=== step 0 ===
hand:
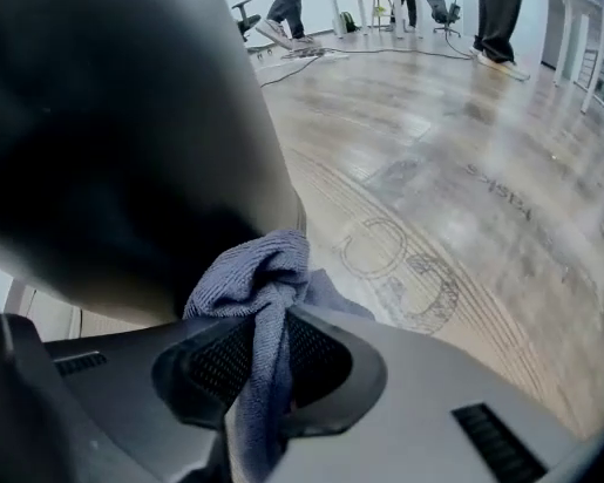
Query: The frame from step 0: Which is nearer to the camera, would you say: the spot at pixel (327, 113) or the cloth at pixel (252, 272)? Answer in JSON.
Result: {"value": "cloth at pixel (252, 272)"}
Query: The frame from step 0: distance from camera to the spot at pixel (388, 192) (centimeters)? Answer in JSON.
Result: {"value_cm": 18.0}
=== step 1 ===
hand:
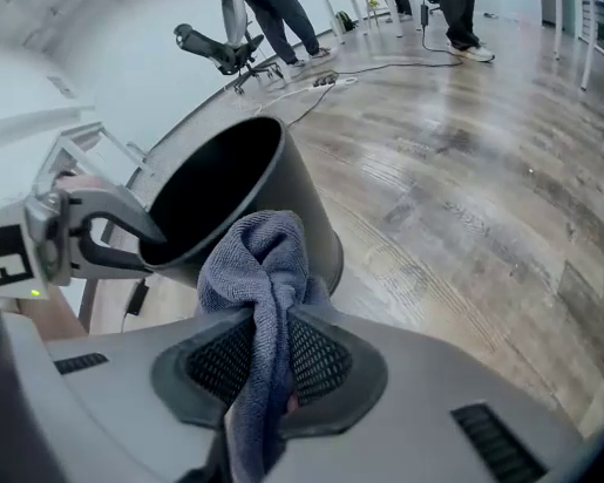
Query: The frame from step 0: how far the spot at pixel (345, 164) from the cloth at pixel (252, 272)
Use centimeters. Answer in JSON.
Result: {"value_cm": 18.2}
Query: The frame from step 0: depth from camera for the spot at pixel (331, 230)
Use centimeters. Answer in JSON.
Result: {"value_cm": 17.3}
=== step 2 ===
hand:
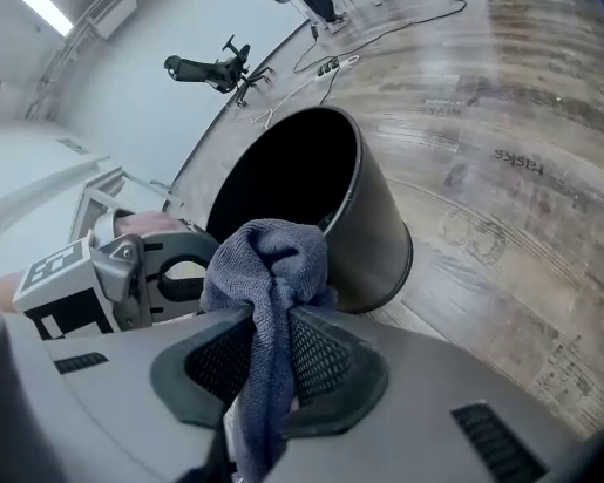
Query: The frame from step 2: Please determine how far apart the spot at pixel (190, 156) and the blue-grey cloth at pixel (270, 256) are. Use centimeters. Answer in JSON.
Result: {"value_cm": 360.1}
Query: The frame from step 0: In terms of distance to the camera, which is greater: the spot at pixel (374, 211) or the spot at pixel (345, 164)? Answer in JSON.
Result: {"value": "spot at pixel (345, 164)"}
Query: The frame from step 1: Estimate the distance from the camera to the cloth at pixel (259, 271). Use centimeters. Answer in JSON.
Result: {"value_cm": 10.0}
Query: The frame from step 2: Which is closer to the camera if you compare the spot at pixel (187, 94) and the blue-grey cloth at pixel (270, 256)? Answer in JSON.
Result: {"value": "blue-grey cloth at pixel (270, 256)"}
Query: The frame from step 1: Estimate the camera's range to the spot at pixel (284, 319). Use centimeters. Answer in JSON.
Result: {"value_cm": 10.1}
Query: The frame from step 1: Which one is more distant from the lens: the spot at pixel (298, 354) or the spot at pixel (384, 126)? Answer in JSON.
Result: {"value": "spot at pixel (384, 126)"}
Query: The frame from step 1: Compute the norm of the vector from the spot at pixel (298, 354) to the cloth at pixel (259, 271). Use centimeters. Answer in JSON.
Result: {"value_cm": 5.3}
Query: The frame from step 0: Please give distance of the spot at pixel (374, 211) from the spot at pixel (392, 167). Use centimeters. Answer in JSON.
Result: {"value_cm": 7.3}
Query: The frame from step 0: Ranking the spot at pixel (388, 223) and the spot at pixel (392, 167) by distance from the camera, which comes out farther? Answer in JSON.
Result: {"value": "spot at pixel (392, 167)"}
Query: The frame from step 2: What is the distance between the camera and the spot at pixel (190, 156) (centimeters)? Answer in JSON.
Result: {"value_cm": 264.4}
